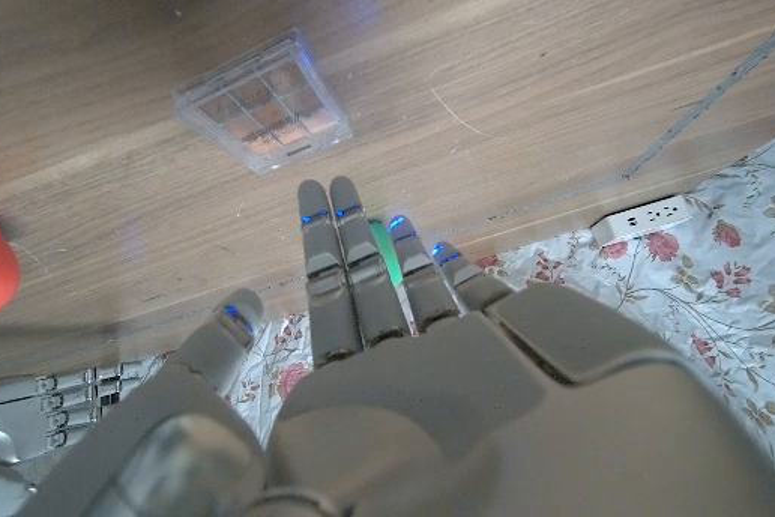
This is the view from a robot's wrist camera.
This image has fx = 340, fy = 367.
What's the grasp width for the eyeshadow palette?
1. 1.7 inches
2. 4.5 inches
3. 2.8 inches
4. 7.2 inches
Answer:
3.
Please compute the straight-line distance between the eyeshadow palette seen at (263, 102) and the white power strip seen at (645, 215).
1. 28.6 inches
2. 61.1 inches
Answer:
1.
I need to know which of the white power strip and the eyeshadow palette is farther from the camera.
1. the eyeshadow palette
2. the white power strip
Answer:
2.
